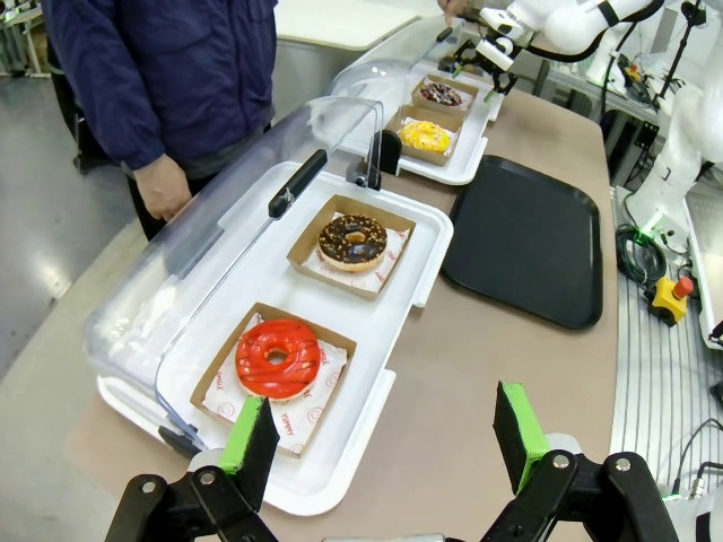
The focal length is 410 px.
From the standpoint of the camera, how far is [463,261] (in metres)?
0.580

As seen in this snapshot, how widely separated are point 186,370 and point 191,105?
384mm

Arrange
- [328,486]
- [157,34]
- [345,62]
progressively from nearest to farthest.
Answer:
[328,486] < [157,34] < [345,62]

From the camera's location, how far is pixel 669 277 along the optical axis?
76.8cm

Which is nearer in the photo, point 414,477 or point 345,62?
point 414,477

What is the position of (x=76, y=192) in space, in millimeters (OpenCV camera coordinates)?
(-1629, -555, 1812)

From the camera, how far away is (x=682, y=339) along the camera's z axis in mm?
685

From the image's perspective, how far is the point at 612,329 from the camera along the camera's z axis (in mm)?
531

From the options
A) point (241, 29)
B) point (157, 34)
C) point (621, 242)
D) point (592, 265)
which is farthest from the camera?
point (621, 242)

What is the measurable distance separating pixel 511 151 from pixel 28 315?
193.7cm

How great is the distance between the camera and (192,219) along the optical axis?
37.1 cm

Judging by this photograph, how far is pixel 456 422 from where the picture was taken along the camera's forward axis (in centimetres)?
43.5

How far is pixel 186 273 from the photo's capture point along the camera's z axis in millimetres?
349

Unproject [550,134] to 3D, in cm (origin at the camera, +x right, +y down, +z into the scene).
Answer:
(43.2, -37.6, 86.1)

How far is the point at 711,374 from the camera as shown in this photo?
0.638 metres

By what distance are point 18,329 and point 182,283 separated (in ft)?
5.530

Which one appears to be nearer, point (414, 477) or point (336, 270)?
point (414, 477)

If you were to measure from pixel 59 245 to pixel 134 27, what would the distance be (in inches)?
67.44

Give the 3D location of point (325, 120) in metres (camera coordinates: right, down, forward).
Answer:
(-0.053, -0.208, 0.461)

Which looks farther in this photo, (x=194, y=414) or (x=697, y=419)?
(x=697, y=419)

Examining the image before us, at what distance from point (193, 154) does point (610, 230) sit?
744 millimetres

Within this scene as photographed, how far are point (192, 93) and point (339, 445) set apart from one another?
51.6 centimetres

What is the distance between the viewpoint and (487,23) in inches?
26.38
